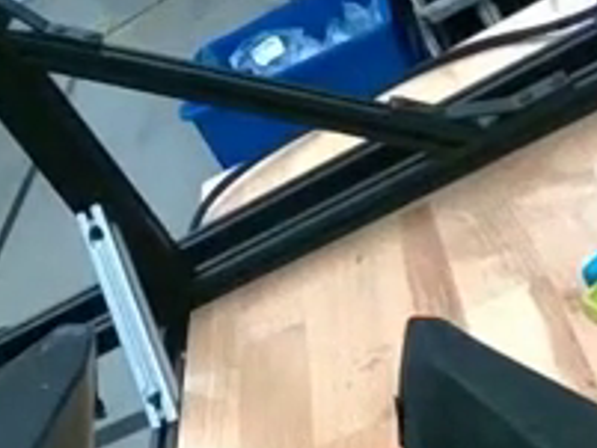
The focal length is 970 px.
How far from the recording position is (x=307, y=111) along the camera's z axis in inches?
24.05

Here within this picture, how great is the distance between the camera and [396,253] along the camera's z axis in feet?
1.992

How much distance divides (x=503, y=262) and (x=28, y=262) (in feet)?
9.170

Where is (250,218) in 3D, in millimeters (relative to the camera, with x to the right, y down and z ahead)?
(-37, -4, 695)

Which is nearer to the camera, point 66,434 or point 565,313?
point 66,434

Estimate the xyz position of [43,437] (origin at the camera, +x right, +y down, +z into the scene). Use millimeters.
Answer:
(-20, 17, 74)

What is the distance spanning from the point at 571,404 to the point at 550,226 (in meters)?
0.481

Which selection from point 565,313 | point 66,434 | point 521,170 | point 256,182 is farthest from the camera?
point 256,182

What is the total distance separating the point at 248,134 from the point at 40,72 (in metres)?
1.749

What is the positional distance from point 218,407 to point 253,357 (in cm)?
4.0

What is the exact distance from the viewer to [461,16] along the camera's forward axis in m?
2.342

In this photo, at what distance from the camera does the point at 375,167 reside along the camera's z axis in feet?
2.193

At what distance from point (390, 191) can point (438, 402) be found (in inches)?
21.59

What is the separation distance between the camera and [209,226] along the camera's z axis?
2.348 feet

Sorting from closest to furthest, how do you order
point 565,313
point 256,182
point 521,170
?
1. point 565,313
2. point 521,170
3. point 256,182

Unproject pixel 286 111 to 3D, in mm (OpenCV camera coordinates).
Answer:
(-10, -71, 609)

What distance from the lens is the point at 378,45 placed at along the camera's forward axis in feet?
7.400

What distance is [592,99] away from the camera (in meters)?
0.616

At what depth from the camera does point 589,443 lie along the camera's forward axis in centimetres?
7.8

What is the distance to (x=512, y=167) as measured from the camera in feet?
2.030

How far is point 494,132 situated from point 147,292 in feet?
0.827
